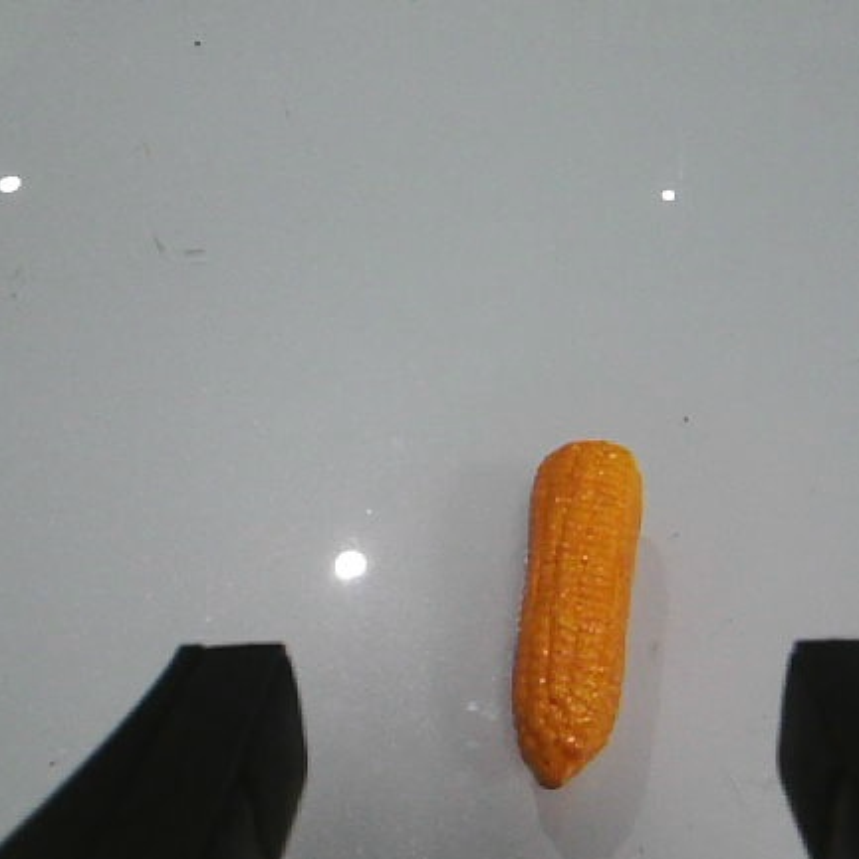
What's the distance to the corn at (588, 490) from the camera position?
roughly 36.8 centimeters
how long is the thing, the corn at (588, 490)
roughly 13.1 centimeters
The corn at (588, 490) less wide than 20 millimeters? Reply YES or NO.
NO
